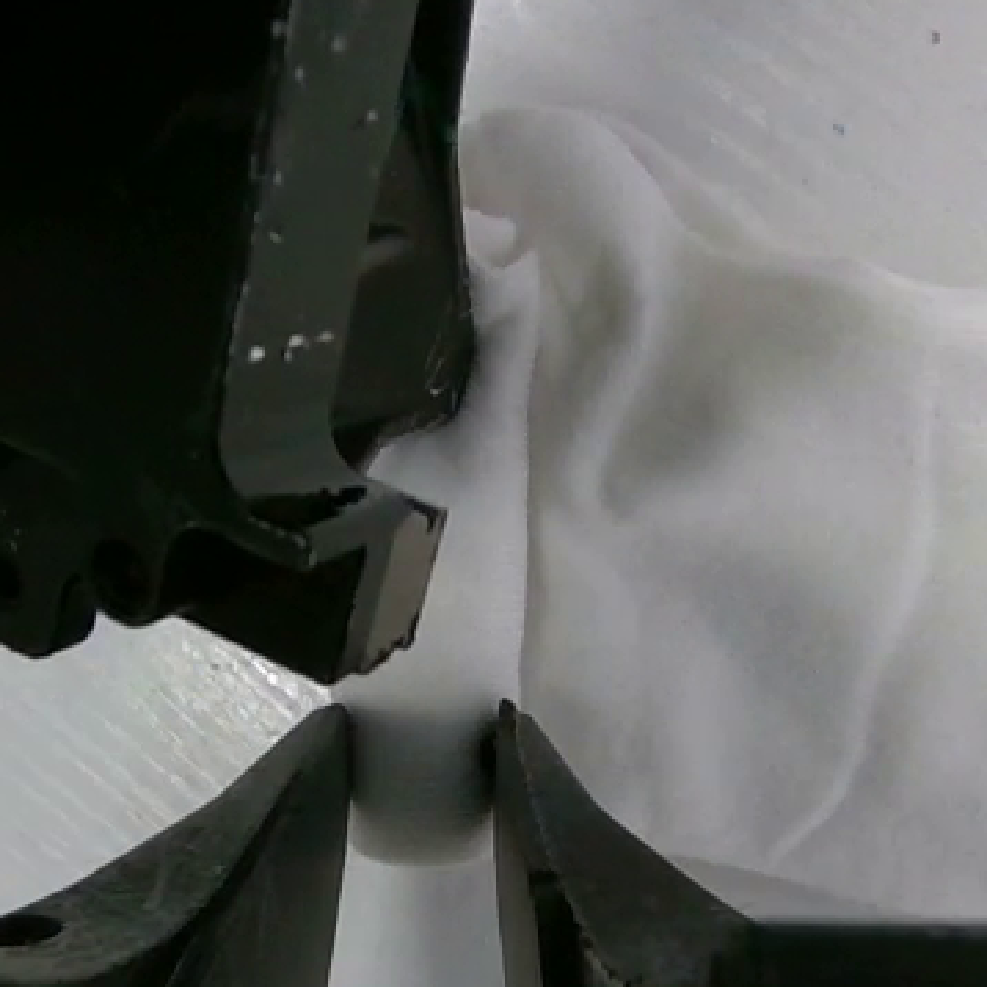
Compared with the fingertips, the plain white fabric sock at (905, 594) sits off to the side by 69 millimetres to the right.
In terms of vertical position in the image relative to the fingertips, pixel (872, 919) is further down.
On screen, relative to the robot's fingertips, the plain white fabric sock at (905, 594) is higher.
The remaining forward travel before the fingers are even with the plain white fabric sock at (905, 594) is 19 millimetres.
